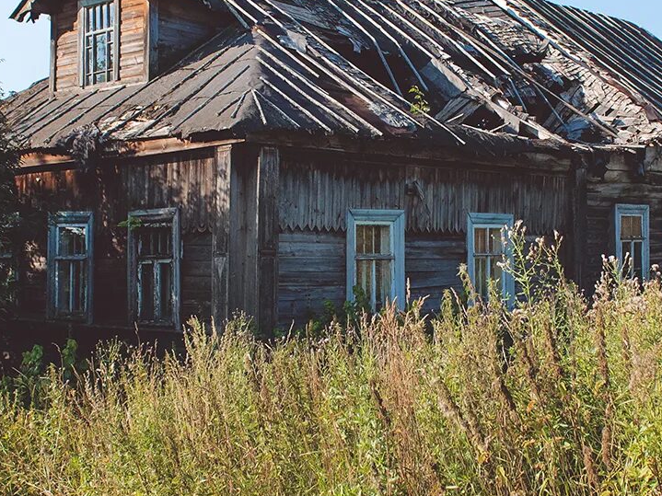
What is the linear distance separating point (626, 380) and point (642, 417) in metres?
0.34

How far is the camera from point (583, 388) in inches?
165

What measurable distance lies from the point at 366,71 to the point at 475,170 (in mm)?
2924

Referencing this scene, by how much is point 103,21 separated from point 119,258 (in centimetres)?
428

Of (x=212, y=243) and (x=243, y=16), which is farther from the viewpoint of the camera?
(x=243, y=16)

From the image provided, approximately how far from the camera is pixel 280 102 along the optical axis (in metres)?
10.1

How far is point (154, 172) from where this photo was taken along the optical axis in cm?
1086

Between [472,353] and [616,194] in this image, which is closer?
[472,353]

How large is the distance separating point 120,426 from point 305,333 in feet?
15.1

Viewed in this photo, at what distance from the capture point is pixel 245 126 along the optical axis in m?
9.35

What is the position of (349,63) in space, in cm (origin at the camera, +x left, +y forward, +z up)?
(-26, 1259, 255)

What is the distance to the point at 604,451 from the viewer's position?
3.83 metres

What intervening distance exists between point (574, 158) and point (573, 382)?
920 cm

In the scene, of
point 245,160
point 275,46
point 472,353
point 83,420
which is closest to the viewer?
point 472,353

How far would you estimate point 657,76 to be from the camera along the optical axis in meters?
17.8

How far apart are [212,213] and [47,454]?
4222 mm

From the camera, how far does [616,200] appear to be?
14.2m

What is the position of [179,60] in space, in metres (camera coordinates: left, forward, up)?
(2.16, 13.01, 2.67)

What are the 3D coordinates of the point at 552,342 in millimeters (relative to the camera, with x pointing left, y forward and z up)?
(-1057, 4324, -451)

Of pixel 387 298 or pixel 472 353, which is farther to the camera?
pixel 387 298

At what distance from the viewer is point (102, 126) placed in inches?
448

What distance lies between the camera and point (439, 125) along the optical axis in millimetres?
11124

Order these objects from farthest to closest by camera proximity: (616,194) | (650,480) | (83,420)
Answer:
(616,194), (83,420), (650,480)
